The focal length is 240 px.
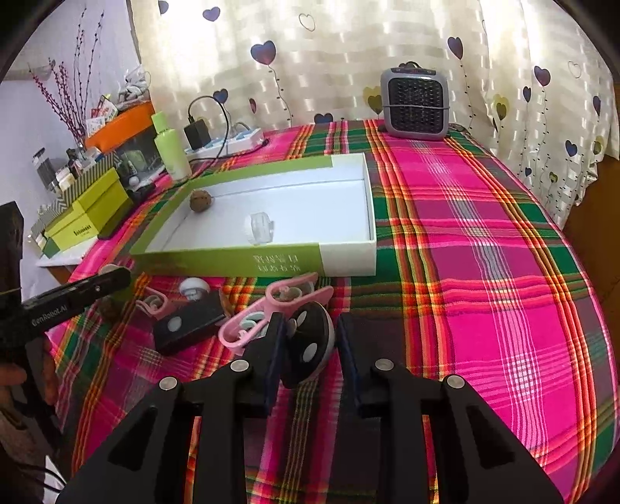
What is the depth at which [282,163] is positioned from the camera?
26.9cm

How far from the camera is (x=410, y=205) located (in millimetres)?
224

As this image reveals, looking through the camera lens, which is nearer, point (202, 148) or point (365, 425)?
point (365, 425)

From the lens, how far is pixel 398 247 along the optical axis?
0.616 ft

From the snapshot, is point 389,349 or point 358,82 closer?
point 389,349

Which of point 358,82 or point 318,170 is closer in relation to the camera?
point 318,170

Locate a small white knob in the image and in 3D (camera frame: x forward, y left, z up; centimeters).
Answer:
(193, 289), at (17.3, 9.2, -2.3)

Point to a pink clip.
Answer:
(271, 306)

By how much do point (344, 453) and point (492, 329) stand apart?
0.398 ft

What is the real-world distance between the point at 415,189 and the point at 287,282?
0.614 ft

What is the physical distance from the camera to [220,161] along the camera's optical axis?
43.3 centimetres

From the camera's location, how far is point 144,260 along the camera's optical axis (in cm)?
20.7

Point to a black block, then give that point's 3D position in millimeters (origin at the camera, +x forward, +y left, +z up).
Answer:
(190, 326), at (146, 82, -46)

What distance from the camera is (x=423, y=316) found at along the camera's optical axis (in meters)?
0.141

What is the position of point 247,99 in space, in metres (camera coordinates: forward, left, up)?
(0.506, 0.160, 0.418)

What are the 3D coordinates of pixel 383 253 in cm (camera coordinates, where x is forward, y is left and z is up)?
(18.6, -6.0, 0.5)

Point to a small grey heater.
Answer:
(417, 103)

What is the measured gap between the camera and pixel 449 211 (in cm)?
20.9

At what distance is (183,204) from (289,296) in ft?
0.756

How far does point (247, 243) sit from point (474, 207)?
24.2cm

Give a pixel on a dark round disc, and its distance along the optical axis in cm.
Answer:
[310, 345], 10.6 cm

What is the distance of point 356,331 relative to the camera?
10.1 cm
